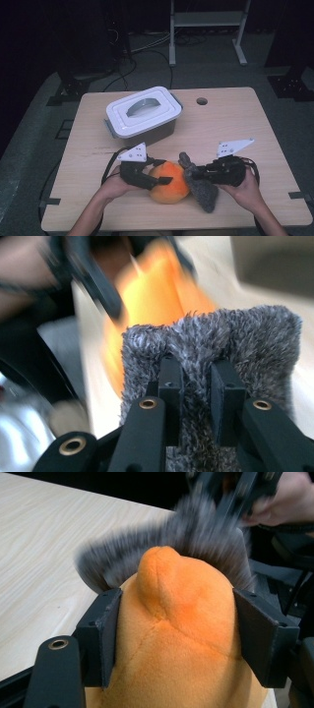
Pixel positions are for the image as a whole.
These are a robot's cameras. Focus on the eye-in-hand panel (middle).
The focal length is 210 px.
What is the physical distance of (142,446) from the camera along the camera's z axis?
52mm

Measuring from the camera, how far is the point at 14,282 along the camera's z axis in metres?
0.299

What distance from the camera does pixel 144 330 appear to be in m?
0.088

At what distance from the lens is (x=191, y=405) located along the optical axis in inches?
3.39

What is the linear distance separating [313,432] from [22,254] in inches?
14.93

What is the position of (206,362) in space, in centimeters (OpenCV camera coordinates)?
(2.0, 0.3, 8.5)

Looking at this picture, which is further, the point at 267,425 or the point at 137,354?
the point at 137,354

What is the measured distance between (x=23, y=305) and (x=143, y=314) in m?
0.305

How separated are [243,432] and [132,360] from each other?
4.9cm

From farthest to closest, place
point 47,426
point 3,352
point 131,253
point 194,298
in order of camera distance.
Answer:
point 3,352 → point 47,426 → point 131,253 → point 194,298

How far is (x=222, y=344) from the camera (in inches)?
3.39

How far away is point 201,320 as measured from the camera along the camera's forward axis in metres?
0.087

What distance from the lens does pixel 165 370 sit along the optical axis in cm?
8.1

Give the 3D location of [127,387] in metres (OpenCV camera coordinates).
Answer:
(-0.012, 0.014, 0.094)

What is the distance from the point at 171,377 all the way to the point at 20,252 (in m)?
0.306

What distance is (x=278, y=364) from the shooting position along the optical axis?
96 mm

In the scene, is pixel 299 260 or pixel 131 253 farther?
pixel 299 260
